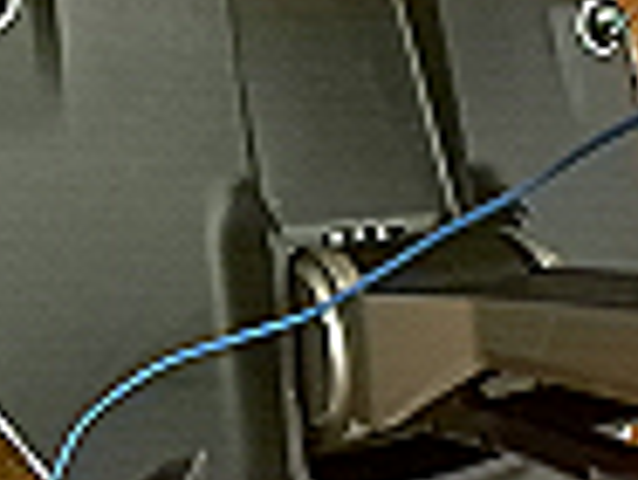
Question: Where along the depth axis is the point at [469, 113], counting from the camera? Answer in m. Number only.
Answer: 0.536

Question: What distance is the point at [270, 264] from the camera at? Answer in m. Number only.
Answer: 0.392

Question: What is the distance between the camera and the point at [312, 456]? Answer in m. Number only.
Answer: 0.410

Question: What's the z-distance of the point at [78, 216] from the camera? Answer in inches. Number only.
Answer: 15.4

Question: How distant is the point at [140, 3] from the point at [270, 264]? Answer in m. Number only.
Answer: 0.207

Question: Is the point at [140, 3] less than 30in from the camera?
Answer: yes

